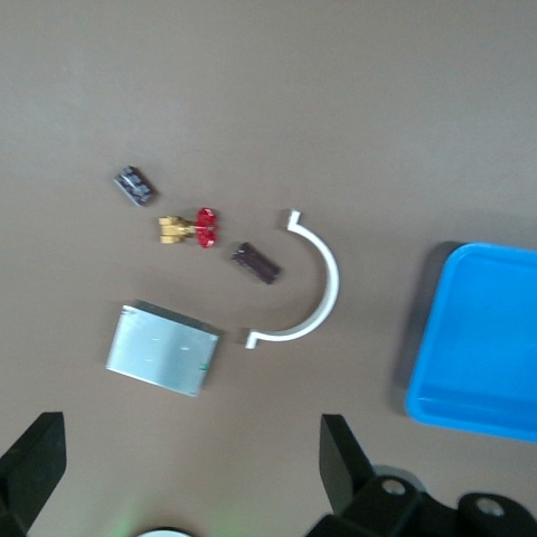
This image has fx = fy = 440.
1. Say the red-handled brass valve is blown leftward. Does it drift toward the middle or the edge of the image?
the edge
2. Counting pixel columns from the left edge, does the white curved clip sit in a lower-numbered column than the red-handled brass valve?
no
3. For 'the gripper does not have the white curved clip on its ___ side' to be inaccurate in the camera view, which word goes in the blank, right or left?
right
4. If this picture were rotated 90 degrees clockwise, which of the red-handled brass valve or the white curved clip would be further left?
the white curved clip
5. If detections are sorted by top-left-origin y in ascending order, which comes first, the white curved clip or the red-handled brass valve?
the red-handled brass valve
